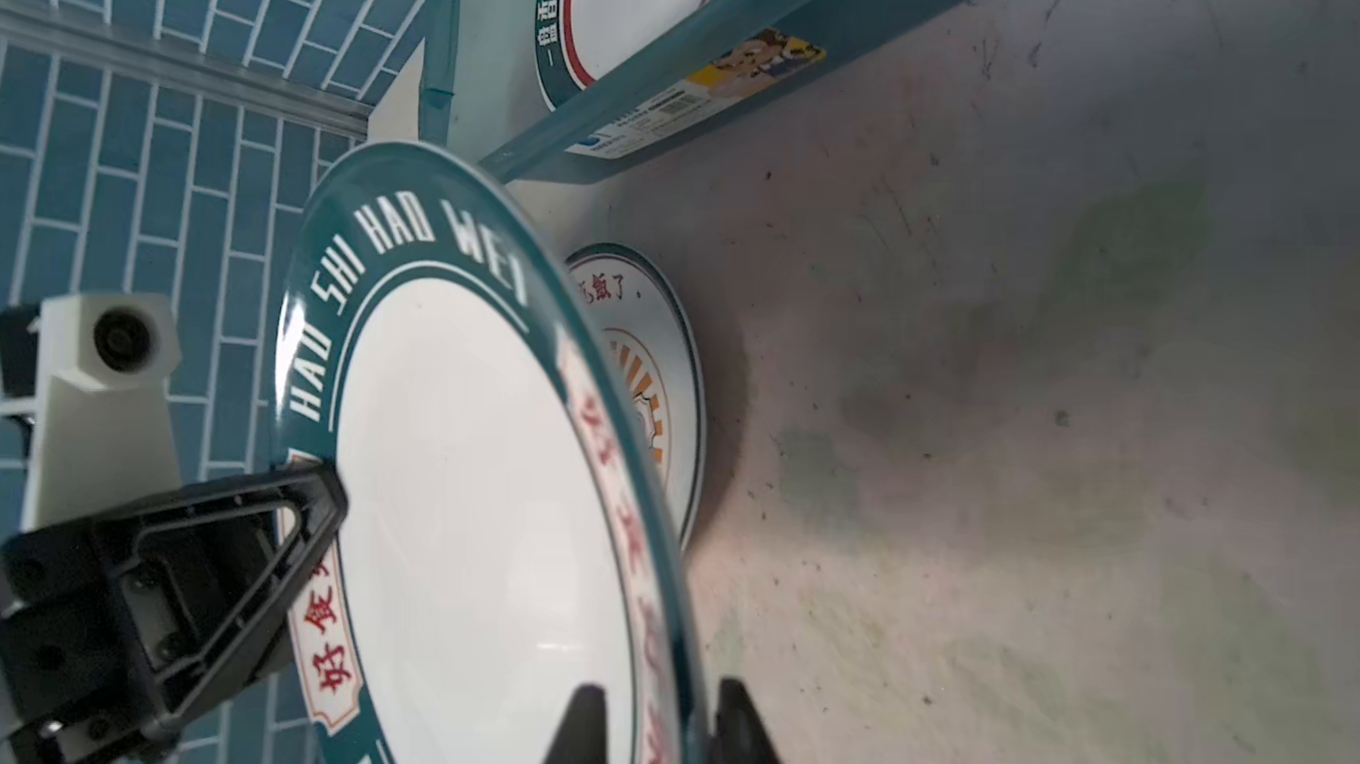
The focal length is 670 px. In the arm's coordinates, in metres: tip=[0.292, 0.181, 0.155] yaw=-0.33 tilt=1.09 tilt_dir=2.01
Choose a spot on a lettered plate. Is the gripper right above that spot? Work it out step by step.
Lettered plate: pixel (496, 590)
Spot straight below the gripper: (1077, 610)
Error right in the picture ≈ -0.074 m
Error up in the picture ≈ 0.005 m
Picture right, in the arm's axes = (cos(yaw), sin(yaw)) = (cos(-0.33), sin(-0.33)) = (0.946, -0.324)
Picture up, in the arm's axes = (-sin(yaw), cos(yaw)) = (0.324, 0.946)
Move = error right · picture right + error up · picture up = -0.074 · (0.946, -0.324) + 0.005 · (0.324, 0.946) = (-0.068, 0.029) m
New position = tip + move = (0.292, 0.181) + (-0.068, 0.029) = (0.224, 0.210) m
Distance to move = √((-0.068)² + 0.029²) = 0.074 m
Lined up (within 0.02 m)? 0.074 ≥ 0.02, so no
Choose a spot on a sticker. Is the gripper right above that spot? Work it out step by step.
Sticker: pixel (775, 55)
Spot straight below the gripper: (1077, 610)
Error right in the picture ≈ -0.055 m
Error up in the picture ≈ 0.165 m
Picture right, in the arm's axes = (cos(yaw), sin(yaw)) = (cos(-0.33), sin(-0.33)) = (0.946, -0.324)
Picture up, in the arm's axes = (-sin(yaw), cos(yaw)) = (0.324, 0.946)
Move = error right · picture right + error up · picture up = -0.055 · (0.946, -0.324) + 0.165 · (0.324, 0.946) = (0.001, 0.174) m
New position = tip + move = (0.292, 0.181) + (0.001, 0.174) = (0.293, 0.355) m
Distance to move = √(0.001² + 0.174²) = 0.174 m
Lined up (within 0.02 m)? 0.174 ≥ 0.02, so no
